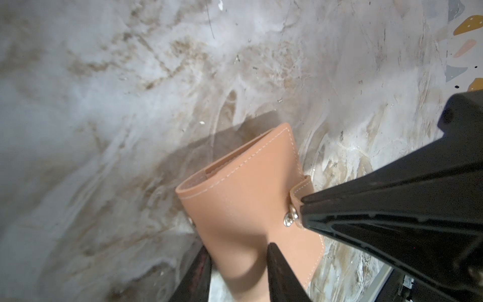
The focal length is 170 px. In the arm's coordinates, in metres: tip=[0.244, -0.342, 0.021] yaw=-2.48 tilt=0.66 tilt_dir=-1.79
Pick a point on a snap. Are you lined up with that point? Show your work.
Snap: pixel (291, 219)
Spot straight below the gripper: (237, 257)
Gap right in the image ≈ 0.037 m
Gap up in the image ≈ 0.013 m
Image right, in the arm's axes = (cos(yaw), sin(yaw)) = (cos(-2.48), sin(-2.48)) = (-0.789, -0.614)
Image up, in the arm's axes = (-sin(yaw), cos(yaw)) = (0.614, -0.789)
Move = gap right × image right + gap up × image up = 0.037 × (-0.789, -0.614) + 0.013 × (0.614, -0.789) = (-0.021, -0.033) m
Target = tip + move = (0.244, -0.342) + (-0.021, -0.033) = (0.223, -0.375) m
Length of the move = √((-0.021)² + (-0.033)²) = 0.039 m
Lined up (within 0.02 m)? 0.039 ≥ 0.02, so no
